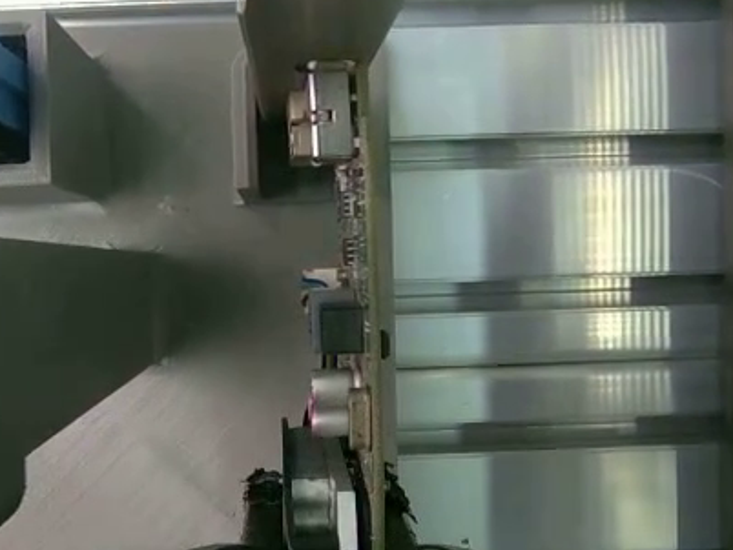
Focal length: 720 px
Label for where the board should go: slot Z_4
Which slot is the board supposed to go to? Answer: Slot Z_4
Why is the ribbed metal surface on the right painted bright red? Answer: It isn't red; that surface is a shiny silvery grey.
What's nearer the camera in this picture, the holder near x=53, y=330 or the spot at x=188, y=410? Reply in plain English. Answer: The holder near x=53, y=330 is closer.
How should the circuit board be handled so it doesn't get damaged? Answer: Gently, by its edges, avoiding the components.
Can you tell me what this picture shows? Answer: A circuit board is seen edge-on, with a gripper at the bottom, grey fixtures on the left and a shiny grooved metal surface on the right.
